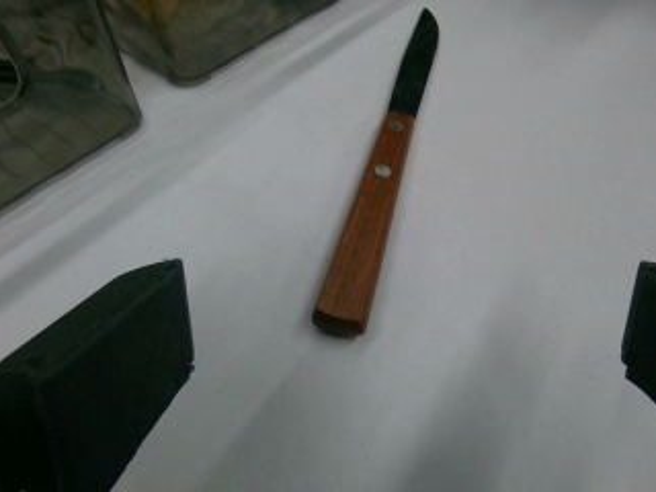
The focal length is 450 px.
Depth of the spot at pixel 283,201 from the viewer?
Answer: approximately 16.3 cm
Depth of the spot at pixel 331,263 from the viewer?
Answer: approximately 14.7 cm
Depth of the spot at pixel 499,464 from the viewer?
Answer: approximately 11.1 cm
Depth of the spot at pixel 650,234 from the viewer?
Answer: approximately 15.6 cm
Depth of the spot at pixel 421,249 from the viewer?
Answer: approximately 15.1 cm
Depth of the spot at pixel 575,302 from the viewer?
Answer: approximately 13.9 cm
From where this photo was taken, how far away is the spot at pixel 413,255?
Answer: approximately 14.9 cm
